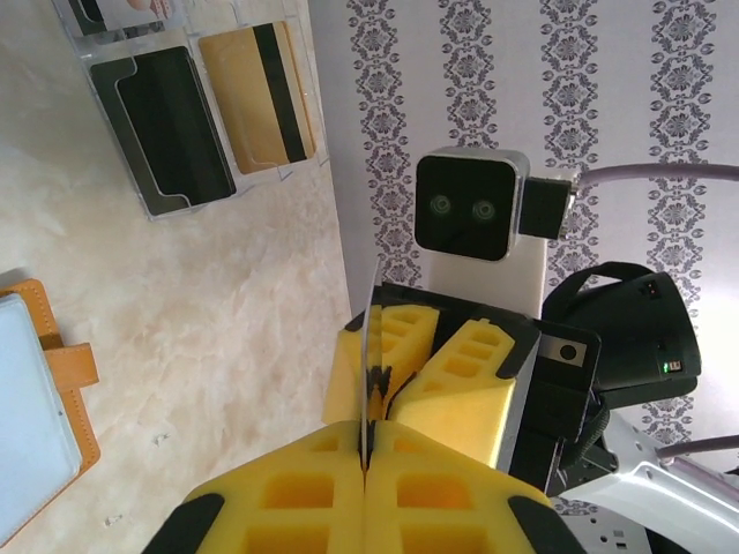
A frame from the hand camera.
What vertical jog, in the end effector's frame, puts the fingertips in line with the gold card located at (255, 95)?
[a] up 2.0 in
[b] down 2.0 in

[a] up 2.0 in

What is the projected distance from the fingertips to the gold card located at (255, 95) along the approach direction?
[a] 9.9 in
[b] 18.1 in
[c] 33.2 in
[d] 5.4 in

[a] 9.9 in

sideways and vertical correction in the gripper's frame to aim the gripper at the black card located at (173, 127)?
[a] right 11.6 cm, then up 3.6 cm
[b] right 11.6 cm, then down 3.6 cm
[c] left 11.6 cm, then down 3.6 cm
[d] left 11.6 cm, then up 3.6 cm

[d] left 11.6 cm, then up 3.6 cm

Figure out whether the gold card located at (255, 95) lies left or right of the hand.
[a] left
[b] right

[a] left

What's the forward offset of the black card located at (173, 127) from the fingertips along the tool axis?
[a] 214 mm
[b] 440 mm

[a] 214 mm

